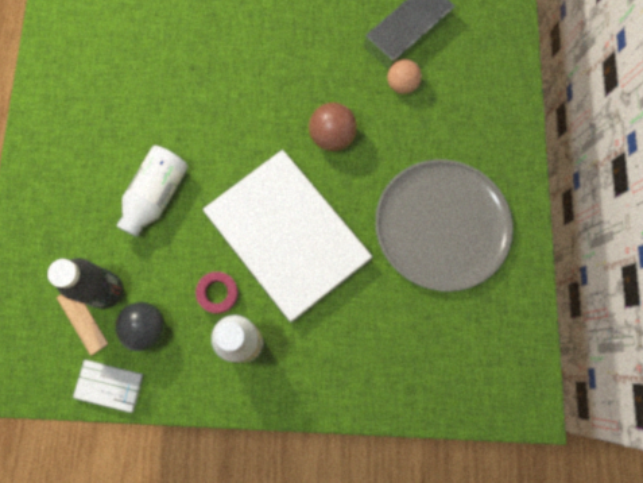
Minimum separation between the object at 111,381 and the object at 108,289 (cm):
7.0 centimeters
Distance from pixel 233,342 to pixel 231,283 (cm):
15.5 centimeters
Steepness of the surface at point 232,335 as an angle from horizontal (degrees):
1°
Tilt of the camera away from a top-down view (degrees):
13°
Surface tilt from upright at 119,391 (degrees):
90°
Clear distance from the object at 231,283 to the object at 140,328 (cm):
4.8 centimeters
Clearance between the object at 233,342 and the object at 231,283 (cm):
2.1 centimeters
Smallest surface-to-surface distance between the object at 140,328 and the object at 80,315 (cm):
3.0 centimeters
